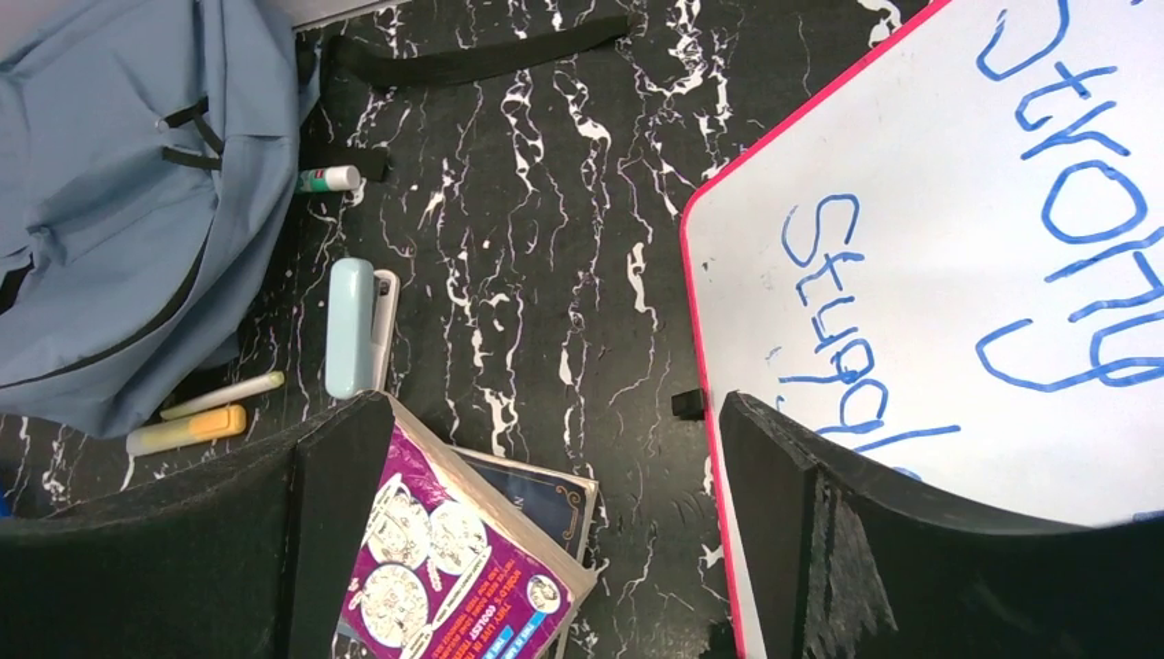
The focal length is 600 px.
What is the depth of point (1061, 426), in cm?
20.4
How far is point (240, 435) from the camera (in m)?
0.496
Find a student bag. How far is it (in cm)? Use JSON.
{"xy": [111, 206], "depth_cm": 51.5}
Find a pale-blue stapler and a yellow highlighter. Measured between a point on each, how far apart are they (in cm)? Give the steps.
Pale-blue stapler: pixel (353, 330), depth ~ 43.3 cm
Yellow highlighter: pixel (185, 430), depth ~ 49.3 cm
Gap across the image ~ 18.5 cm
Depth gap = 49.3 - 43.3 = 6.0 cm
Distance = sqrt(gap across the image**2 + depth gap**2) = sqrt(18.5**2 + 6.0**2) = 19.4 cm
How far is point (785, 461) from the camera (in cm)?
10.2
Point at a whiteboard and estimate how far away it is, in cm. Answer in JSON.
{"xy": [946, 234], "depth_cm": 24.5}
